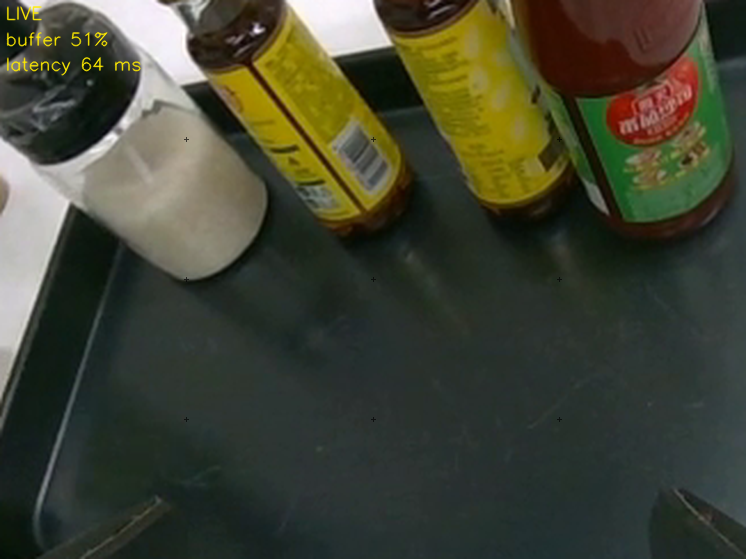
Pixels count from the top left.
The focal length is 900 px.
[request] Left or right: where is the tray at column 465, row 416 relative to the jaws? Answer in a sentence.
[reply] To grasp the tray at column 465, row 416, the jaws have to slide right.
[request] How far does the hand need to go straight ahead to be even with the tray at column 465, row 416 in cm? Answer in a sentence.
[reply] The fingertips would draw level with the tray at column 465, row 416 after a forward move of 12.4 cm.
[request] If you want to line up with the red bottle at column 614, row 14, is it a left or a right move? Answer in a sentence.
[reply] Measured against the claw, the red bottle at column 614, row 14 lies right.
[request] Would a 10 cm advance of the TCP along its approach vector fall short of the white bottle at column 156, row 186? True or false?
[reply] true
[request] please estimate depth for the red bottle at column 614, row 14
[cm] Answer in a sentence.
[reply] In camera coordinates, the red bottle at column 614, row 14 has a depth of 23.3 cm.
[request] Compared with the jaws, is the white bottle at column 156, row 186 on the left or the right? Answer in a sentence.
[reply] The white bottle at column 156, row 186 is positioned to the gripper's left.
